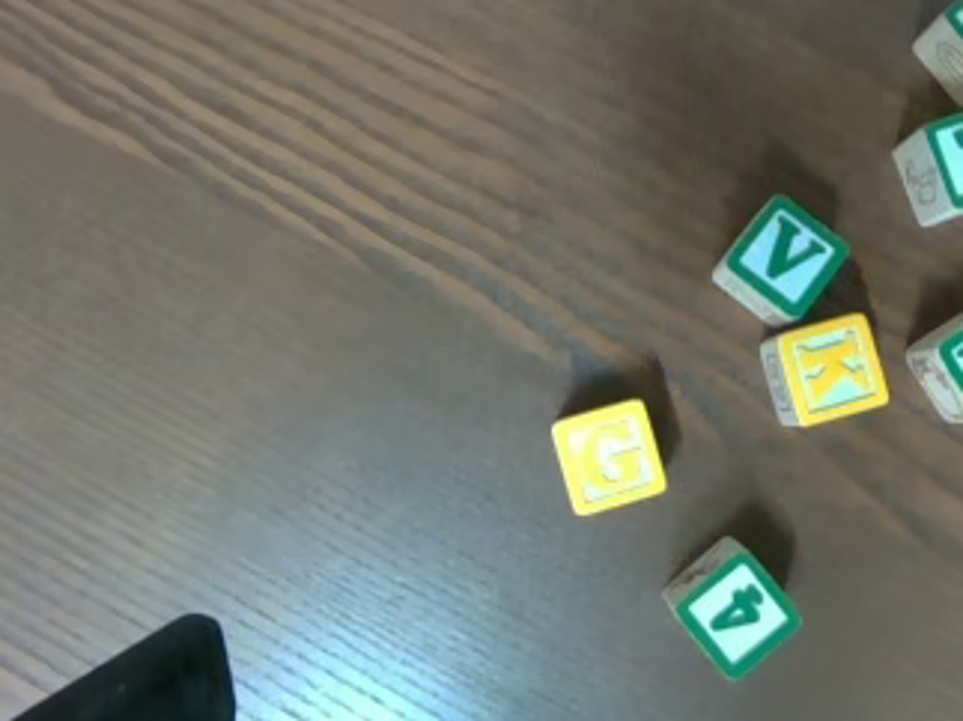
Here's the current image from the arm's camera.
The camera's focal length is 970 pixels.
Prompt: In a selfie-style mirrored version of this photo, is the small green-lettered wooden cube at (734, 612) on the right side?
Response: no

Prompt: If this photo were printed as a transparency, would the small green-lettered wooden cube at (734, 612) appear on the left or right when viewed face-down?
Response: left

